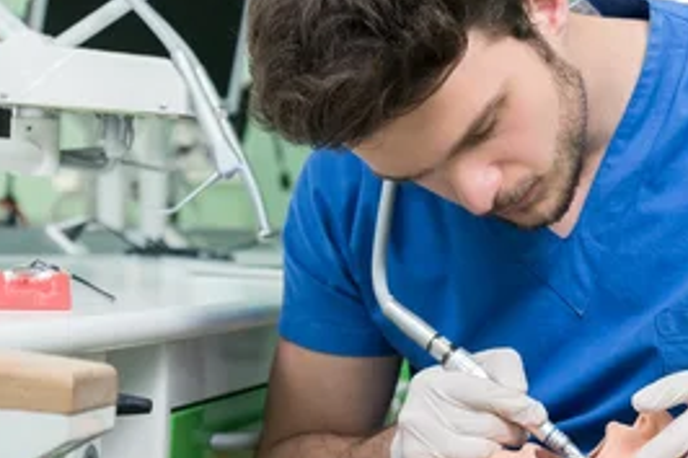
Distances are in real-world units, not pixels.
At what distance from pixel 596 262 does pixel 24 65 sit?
566mm

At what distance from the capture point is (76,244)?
2536mm

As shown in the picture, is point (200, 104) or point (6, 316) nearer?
point (6, 316)

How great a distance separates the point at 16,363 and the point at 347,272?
2.10 ft

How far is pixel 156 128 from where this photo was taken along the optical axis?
8.88 feet

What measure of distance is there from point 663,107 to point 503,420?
35 cm

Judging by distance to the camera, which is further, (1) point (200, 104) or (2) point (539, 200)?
(1) point (200, 104)

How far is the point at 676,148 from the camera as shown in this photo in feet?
4.42

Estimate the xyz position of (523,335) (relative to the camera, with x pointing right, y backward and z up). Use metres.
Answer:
(0.15, -1.38, -0.09)

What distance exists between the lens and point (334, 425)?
58.5 inches

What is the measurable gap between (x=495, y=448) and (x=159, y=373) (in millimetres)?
306

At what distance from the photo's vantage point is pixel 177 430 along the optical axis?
4.40 ft

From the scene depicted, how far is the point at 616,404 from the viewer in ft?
4.38

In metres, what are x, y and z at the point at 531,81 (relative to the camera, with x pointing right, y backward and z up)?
(0.14, -1.23, 0.11)

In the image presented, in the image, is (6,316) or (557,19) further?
(557,19)

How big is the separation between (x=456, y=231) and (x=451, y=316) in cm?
8

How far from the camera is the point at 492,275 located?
1387 mm

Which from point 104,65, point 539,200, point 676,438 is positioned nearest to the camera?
point 676,438

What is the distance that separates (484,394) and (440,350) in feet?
0.27

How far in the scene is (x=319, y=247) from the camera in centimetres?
145

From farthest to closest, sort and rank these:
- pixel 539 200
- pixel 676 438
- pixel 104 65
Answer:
pixel 104 65
pixel 539 200
pixel 676 438

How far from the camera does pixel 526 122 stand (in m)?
1.23

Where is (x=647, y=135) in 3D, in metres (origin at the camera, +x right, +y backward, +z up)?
(0.25, -1.34, 0.08)
